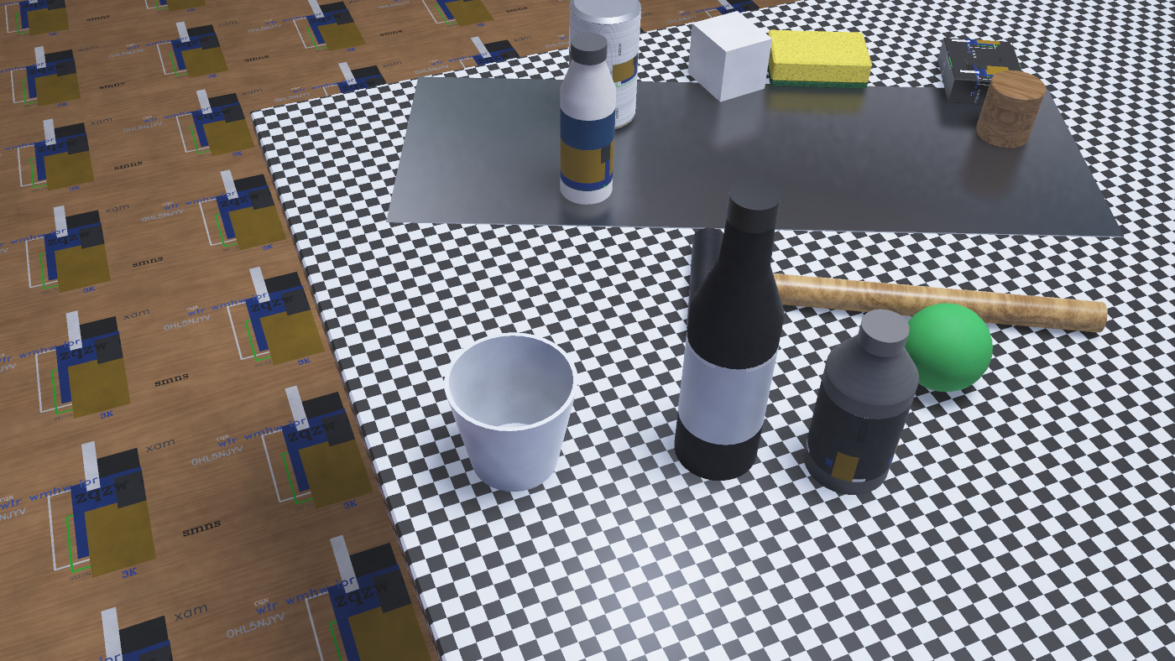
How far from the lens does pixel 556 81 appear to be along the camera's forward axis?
3.727ft

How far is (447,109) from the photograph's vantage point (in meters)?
1.10

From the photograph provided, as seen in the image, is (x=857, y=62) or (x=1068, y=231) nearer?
(x=1068, y=231)

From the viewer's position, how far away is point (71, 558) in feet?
4.96

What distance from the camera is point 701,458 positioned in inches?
30.05

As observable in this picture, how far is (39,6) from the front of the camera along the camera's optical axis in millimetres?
2580

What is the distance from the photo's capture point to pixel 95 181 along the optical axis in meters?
2.11

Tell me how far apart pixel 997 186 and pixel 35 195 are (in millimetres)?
1777

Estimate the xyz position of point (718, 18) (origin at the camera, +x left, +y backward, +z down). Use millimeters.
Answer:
(-134, -1119, -317)

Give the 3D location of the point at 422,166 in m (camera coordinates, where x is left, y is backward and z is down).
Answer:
(0.154, -1.029, -0.154)

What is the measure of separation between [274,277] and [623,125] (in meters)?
1.04

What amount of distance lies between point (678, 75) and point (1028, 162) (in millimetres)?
358

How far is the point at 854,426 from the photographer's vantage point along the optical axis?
720 millimetres

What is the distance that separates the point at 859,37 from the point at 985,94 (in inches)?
5.62

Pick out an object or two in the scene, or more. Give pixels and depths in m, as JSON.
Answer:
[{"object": "box", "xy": [973, 67], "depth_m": 1.117}, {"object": "ball", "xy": [948, 346], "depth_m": 0.794}]

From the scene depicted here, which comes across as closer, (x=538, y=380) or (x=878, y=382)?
(x=878, y=382)

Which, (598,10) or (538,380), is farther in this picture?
(598,10)

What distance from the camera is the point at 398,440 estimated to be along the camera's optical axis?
2.612ft
